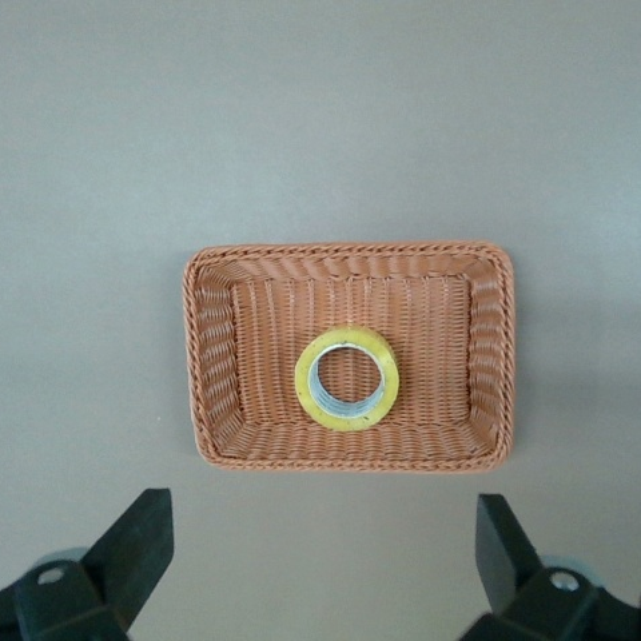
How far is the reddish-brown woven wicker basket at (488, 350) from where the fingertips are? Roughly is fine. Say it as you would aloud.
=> seventeen inches
